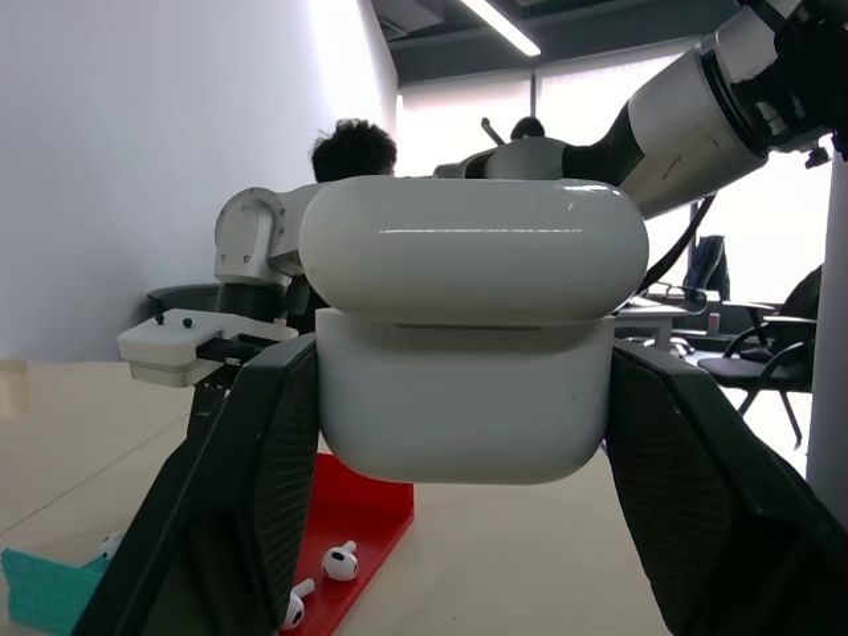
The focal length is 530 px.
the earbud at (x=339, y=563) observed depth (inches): 11.2
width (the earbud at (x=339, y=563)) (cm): 1.9
